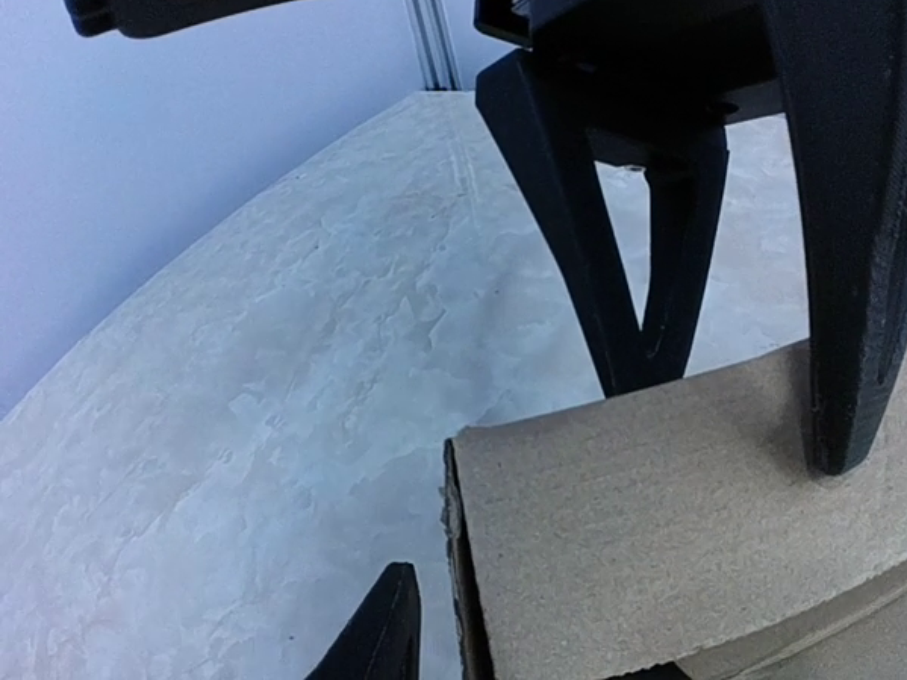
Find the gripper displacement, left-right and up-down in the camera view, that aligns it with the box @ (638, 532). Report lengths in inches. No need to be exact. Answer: Right: 1 inch, up: 1 inch
